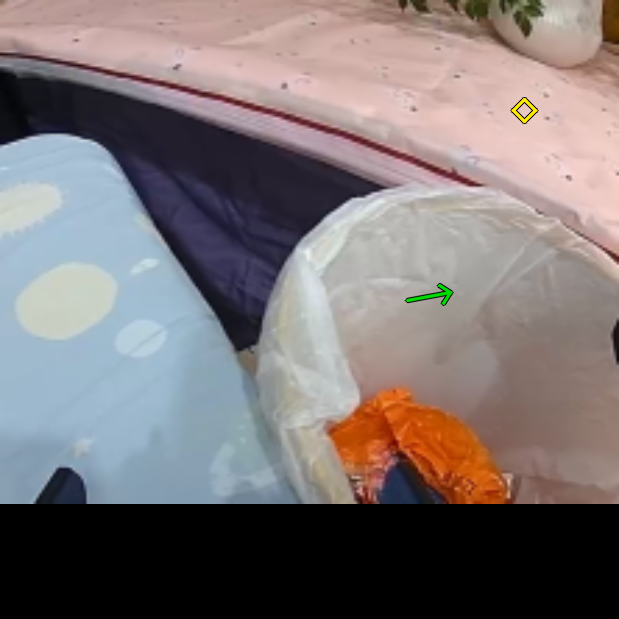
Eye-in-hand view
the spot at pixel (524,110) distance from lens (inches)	17.1
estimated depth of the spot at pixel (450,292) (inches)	13.8
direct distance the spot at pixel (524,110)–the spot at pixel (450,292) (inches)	8.3
